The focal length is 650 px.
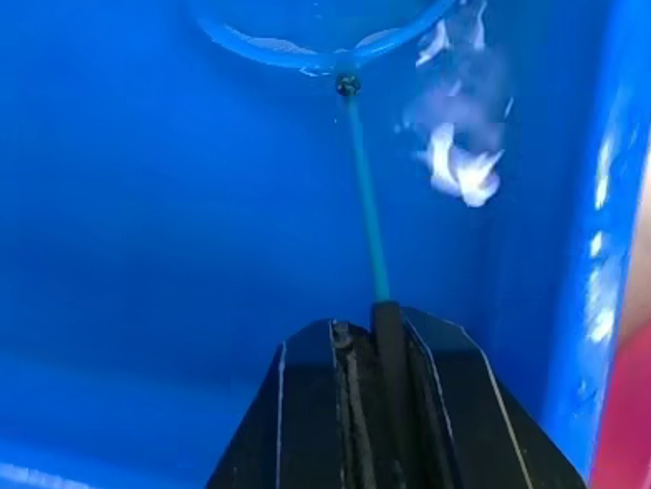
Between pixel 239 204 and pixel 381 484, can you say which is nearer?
pixel 381 484

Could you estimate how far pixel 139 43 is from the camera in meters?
0.164

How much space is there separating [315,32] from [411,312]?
0.094 metres

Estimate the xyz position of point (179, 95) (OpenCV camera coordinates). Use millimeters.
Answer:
(-36, -36, 161)

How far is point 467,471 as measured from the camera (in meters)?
0.059

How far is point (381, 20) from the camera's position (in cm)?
15.4

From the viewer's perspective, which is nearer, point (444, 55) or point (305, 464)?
point (305, 464)

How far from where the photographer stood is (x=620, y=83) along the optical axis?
0.093 m

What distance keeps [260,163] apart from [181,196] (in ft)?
0.070

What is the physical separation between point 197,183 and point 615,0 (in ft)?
0.324

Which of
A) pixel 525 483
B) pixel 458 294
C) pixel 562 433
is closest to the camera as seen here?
pixel 525 483

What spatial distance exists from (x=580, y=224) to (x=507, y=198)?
0.180 ft

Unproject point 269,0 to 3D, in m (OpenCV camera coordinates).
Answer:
(-0.014, -0.059, 0.160)

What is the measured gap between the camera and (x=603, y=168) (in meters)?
0.091

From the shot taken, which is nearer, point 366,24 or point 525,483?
point 525,483

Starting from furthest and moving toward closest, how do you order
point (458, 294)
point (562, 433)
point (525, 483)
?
point (458, 294), point (562, 433), point (525, 483)

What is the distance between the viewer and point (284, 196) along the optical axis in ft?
0.506

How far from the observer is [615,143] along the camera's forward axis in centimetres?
9.2

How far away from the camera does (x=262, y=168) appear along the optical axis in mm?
156

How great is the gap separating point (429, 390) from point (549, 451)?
1.3cm

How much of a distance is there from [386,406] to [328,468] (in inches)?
0.48

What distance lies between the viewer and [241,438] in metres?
0.067

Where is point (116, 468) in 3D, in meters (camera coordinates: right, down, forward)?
(-0.036, 0.038, 0.109)
